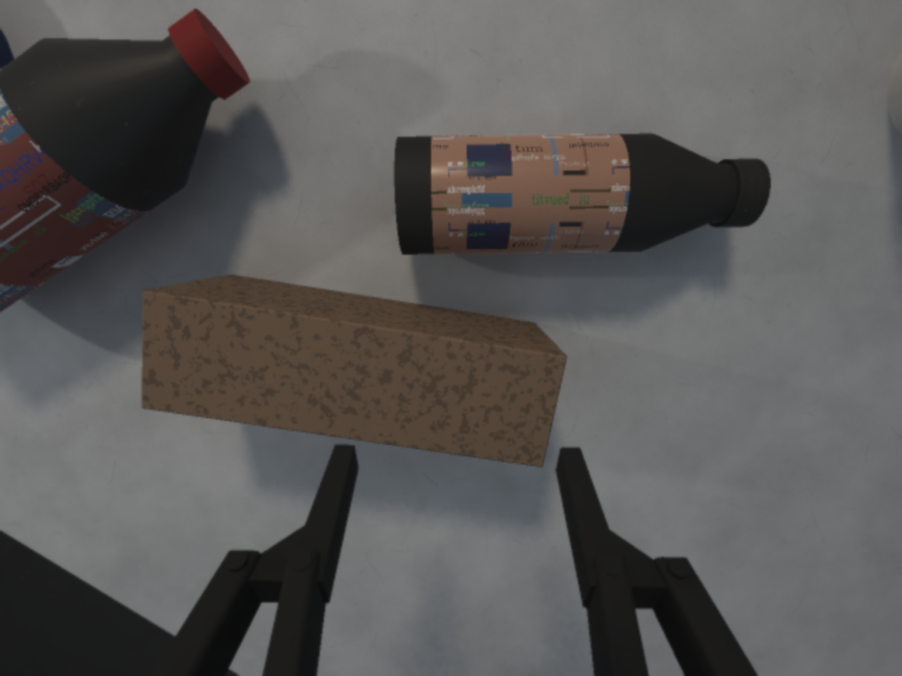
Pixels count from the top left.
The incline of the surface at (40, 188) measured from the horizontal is 33°.
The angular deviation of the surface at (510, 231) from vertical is 51°.
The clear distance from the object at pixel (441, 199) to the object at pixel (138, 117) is 7 cm.
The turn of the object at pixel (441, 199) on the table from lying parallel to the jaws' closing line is 1°.
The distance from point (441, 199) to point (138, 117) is 12 cm.
